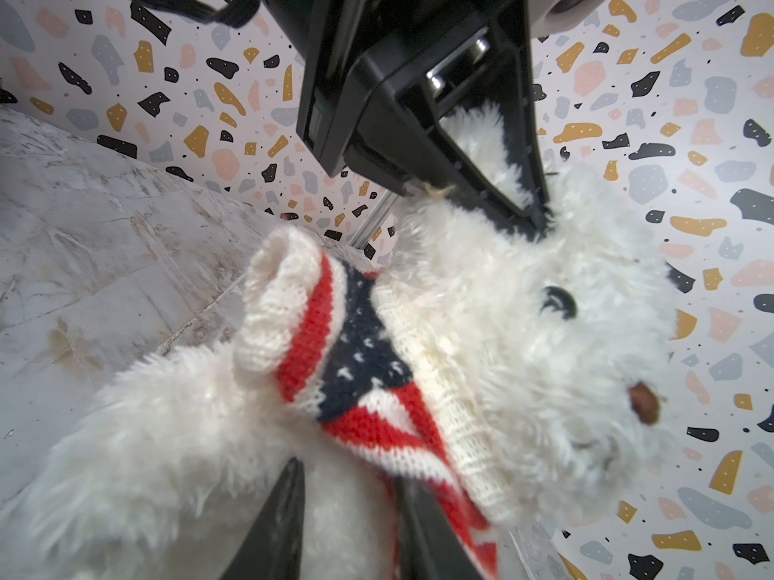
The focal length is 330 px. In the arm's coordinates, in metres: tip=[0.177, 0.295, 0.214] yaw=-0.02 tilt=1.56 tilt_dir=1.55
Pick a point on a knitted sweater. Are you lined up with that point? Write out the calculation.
Knitted sweater: pixel (315, 339)
Where the gripper would land if it went straight down: (347, 472)
Gap right in the image ≈ -0.028 m
Gap up in the image ≈ 0.008 m
Image right, in the arm's axes = (cos(yaw), sin(yaw)) = (cos(-0.02), sin(-0.02)) = (1.000, -0.020)
Image up, in the arm's axes = (-sin(yaw), cos(yaw)) = (0.020, 1.000)
Move = gap right × image right + gap up × image up = -0.028 × (1.000, -0.020) + 0.008 × (0.020, 1.000) = (-0.028, 0.009) m
Target = tip + move = (0.177, 0.295) + (-0.028, 0.009) = (0.149, 0.304) m
Distance to move = √((-0.028)² + 0.009²) = 0.029 m
Lined up (within 0.02 m)? 0.029 ≥ 0.02, so no
